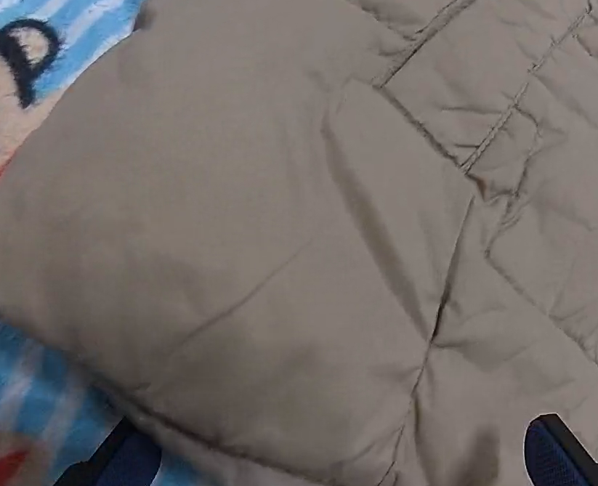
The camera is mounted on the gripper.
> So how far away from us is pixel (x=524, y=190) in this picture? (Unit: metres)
It's 0.129 metres away.
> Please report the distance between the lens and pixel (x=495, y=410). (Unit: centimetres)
It's 11.4 centimetres away.
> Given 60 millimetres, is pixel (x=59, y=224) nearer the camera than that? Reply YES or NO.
NO
